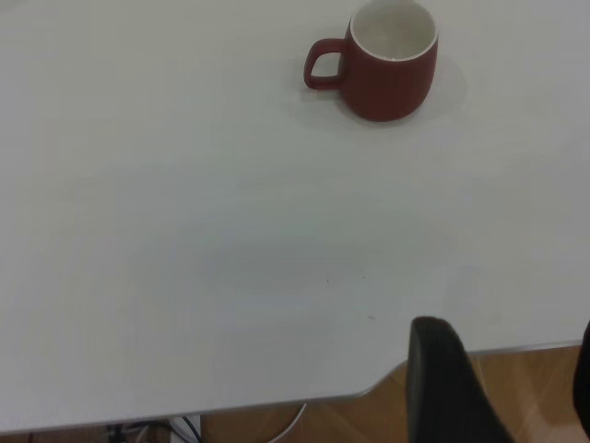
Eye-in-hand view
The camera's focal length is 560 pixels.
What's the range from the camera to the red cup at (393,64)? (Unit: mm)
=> 486
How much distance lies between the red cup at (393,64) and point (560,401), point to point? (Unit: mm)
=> 1199
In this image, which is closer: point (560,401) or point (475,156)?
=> point (475,156)
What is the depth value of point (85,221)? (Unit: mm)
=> 506
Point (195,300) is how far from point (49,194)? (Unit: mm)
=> 172
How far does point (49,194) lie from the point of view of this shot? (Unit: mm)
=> 517
